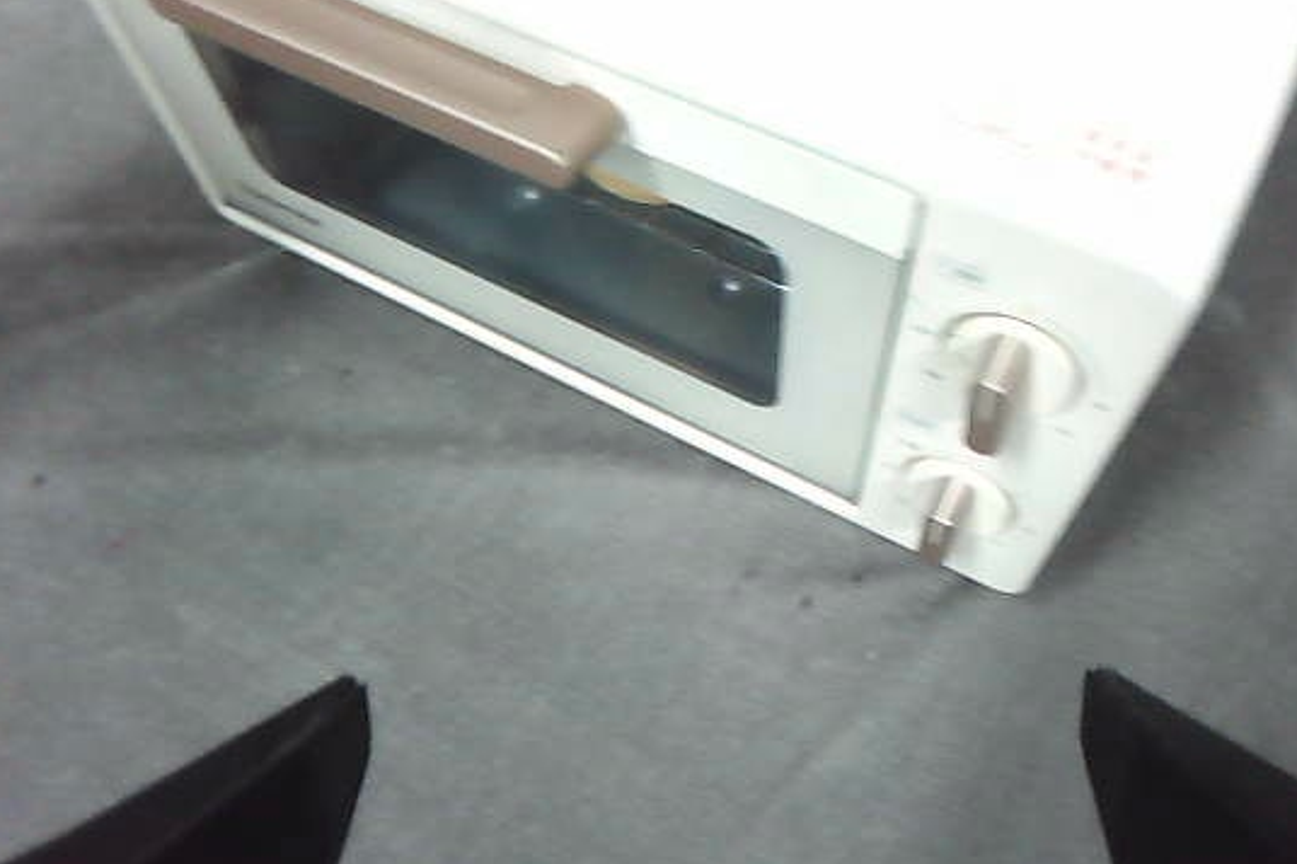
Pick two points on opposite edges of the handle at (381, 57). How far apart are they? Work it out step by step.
Actual span ≈ 2.4 cm
Edge pixels: (362, 103), (396, 23)
Apparent span = √((396 − 362)² + (103 − 23)²) = 87 px
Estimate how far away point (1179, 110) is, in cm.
25.4
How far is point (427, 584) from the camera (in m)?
0.415
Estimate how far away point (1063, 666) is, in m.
0.402
